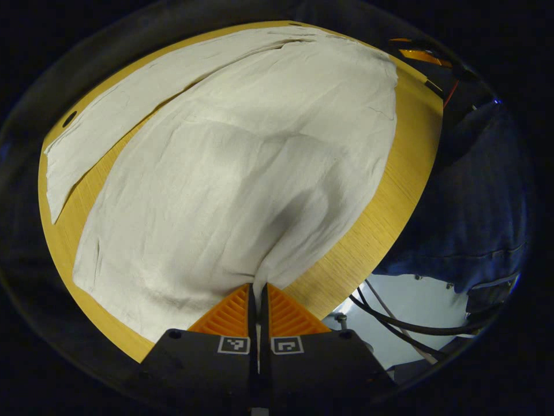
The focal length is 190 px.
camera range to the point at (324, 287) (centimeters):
15
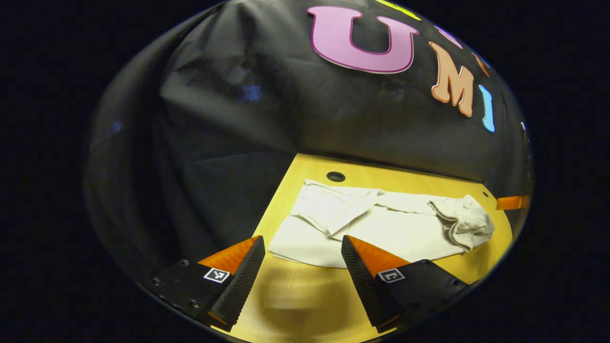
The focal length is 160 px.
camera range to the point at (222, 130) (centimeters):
39
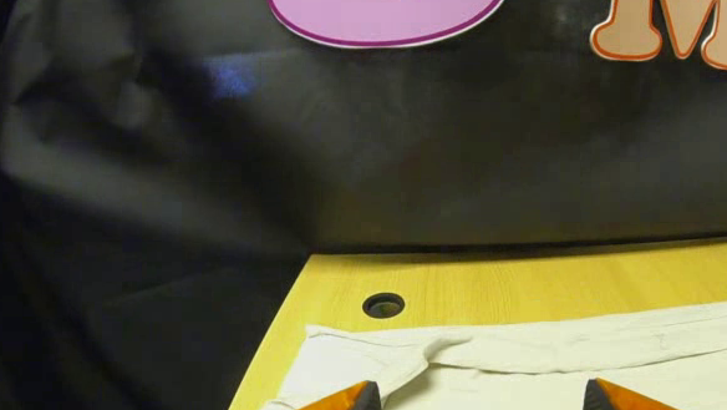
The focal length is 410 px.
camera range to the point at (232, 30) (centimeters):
41
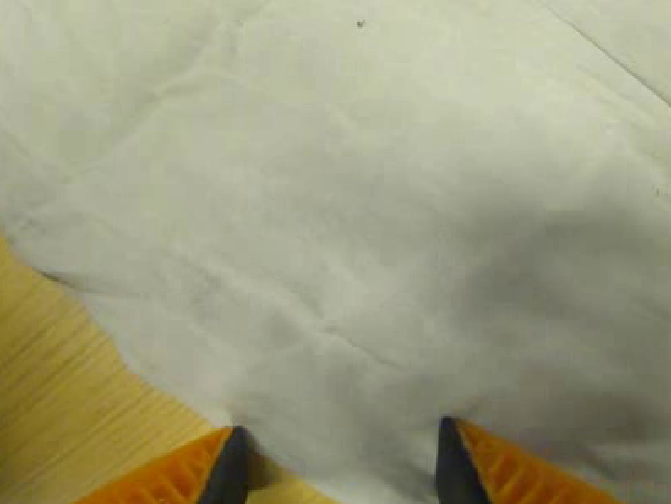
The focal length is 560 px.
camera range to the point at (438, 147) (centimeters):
16
